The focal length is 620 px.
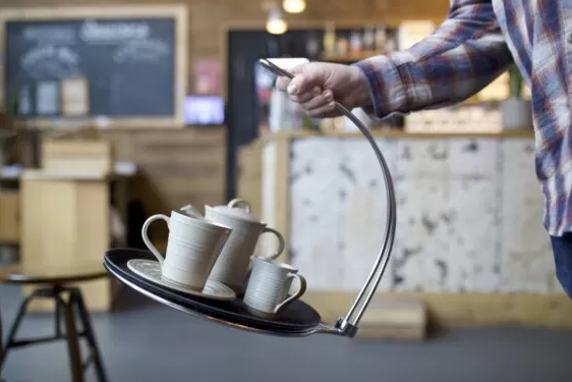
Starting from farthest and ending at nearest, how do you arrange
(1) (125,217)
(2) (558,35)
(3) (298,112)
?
(1) (125,217), (3) (298,112), (2) (558,35)

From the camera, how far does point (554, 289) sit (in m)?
3.48

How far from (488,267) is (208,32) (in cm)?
401

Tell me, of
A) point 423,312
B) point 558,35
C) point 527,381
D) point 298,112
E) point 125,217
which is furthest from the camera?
point 125,217

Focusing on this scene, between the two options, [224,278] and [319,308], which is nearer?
[224,278]

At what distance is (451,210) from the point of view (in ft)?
11.4

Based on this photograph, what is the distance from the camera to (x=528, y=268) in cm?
347

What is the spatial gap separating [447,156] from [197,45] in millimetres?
3631

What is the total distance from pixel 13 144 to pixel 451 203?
481cm

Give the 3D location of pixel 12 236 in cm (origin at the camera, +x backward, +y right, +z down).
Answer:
(-550, -243, 41)

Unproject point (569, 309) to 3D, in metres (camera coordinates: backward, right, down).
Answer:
(-3.47, 1.59, 0.66)

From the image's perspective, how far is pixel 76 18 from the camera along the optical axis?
21.0 feet

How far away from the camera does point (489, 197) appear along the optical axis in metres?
3.47

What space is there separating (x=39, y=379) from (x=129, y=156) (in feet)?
13.4

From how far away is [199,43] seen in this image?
20.8 ft

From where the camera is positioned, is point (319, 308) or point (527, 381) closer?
point (527, 381)

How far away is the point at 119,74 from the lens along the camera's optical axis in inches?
252

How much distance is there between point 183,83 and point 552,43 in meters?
5.84

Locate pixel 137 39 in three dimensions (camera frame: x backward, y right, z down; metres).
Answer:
(-6.35, -1.52, -1.55)

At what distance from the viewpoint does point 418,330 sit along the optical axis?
10.4 ft

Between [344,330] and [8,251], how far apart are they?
19.0 ft

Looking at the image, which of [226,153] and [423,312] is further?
[226,153]

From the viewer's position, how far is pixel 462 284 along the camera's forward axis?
138 inches
